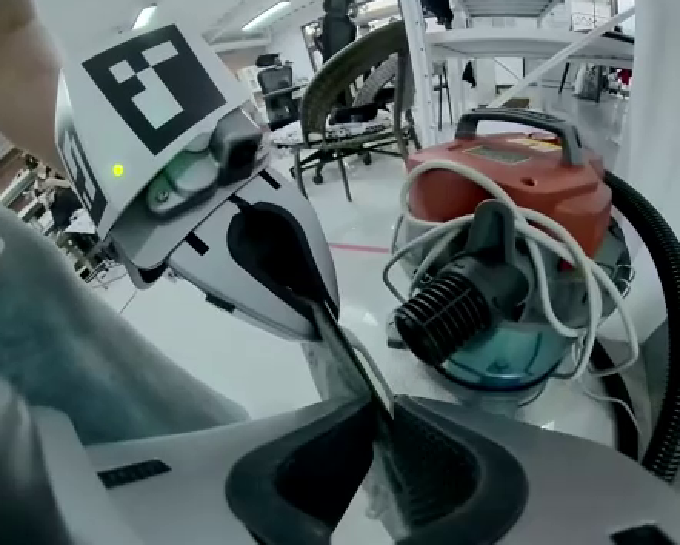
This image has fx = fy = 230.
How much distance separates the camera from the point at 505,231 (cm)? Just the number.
12
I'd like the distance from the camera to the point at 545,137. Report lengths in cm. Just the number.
20
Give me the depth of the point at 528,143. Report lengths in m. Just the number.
0.20
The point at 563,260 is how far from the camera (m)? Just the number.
0.12
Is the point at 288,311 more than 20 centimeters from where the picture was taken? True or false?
False
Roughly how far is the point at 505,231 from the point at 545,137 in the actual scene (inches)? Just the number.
9
